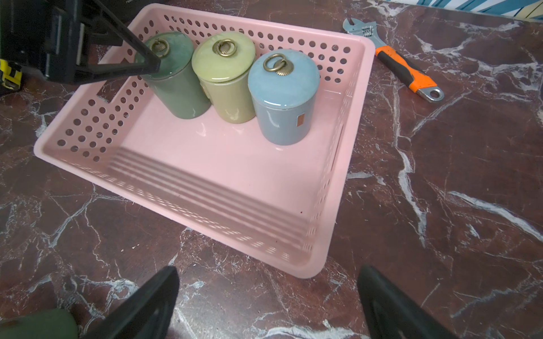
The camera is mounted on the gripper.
Suppose a robot labels objects in order along a horizontal pass, and the blue tea canister seen at [283, 74] gets an earlier label than the green canister seen at [174, 84]. Did it start at the left or right?
=> Right.
If I want to set a napkin beside the blue tea canister seen at [283, 74] on the side away from the green canister seen at [174, 84], which side of the blue tea canister seen at [283, 74] is that in the image, right or left?
=> Right.
